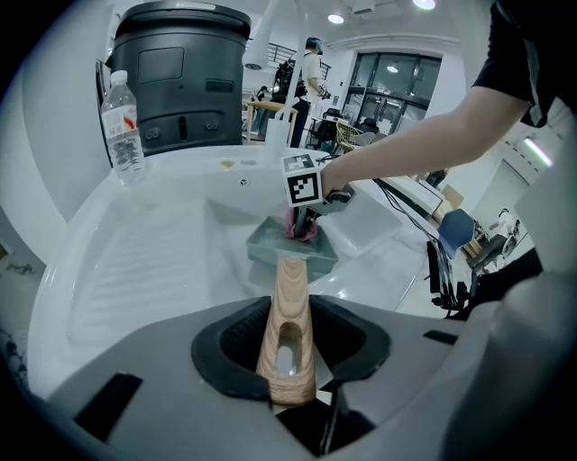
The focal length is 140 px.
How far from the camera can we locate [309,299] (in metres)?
0.098

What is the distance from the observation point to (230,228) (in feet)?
1.128

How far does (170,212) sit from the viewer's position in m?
0.224

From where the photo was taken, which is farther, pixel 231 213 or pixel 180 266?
pixel 231 213

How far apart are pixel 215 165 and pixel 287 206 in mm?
229

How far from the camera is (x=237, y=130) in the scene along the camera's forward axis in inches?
20.33

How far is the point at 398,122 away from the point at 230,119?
17.674ft

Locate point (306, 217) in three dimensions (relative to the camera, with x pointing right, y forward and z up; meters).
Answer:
(0.040, 0.307, 0.030)

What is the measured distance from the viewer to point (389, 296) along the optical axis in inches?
5.21

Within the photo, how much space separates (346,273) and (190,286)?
18.4cm

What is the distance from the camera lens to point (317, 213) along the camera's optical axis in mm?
303

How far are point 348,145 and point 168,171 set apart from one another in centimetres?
173.6

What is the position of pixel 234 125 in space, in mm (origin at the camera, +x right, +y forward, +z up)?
(-243, 495, 471)

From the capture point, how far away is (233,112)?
453 millimetres

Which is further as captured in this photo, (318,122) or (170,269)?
(318,122)

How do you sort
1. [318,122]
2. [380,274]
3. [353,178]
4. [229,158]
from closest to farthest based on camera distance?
[380,274], [353,178], [229,158], [318,122]

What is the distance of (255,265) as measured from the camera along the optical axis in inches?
10.98
